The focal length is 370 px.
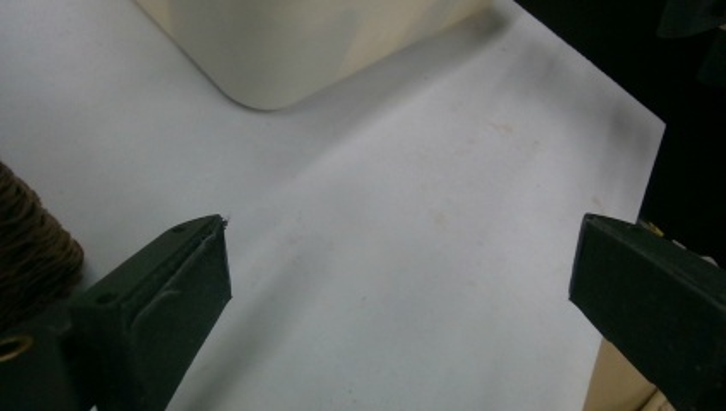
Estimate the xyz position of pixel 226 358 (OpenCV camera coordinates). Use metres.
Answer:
(-0.049, 0.054, 0.131)

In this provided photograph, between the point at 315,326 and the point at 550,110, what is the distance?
0.25 m

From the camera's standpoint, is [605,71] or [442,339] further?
[605,71]

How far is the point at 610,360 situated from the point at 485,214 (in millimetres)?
99

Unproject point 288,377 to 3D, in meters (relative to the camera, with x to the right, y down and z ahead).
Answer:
(-0.028, 0.063, 0.136)

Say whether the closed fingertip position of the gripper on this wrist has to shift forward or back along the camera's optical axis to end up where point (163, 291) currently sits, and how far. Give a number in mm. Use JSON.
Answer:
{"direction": "back", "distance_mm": 50}

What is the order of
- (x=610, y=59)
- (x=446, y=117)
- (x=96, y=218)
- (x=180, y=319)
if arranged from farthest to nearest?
(x=610, y=59), (x=446, y=117), (x=96, y=218), (x=180, y=319)

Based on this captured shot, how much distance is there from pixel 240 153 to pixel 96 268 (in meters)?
0.07

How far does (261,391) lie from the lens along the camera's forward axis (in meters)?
0.13

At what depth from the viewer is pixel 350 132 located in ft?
0.67

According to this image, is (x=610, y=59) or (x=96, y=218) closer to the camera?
(x=96, y=218)

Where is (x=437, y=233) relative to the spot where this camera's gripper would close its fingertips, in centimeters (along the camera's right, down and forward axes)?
(2.9, 0.7, 7.9)

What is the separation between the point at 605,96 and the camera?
0.34 metres

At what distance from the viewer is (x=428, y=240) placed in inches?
7.43

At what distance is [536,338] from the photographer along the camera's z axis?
0.604 feet

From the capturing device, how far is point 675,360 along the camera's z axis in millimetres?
64

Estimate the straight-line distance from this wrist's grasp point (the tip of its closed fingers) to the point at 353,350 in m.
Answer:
0.06

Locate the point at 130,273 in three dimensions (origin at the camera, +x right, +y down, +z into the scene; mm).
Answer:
(-40, 12, 63)

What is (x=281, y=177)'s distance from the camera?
0.572 ft

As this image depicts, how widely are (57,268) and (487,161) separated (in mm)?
215

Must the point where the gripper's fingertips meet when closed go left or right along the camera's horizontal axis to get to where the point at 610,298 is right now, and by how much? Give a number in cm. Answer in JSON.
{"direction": "right", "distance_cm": 4.2}

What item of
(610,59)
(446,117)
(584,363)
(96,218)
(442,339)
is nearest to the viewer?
(96,218)

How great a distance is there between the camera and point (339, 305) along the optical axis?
6.13 inches

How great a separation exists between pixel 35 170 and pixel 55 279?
53 mm

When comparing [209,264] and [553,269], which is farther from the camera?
[553,269]

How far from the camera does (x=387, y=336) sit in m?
0.16

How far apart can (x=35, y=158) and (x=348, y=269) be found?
5.06 inches
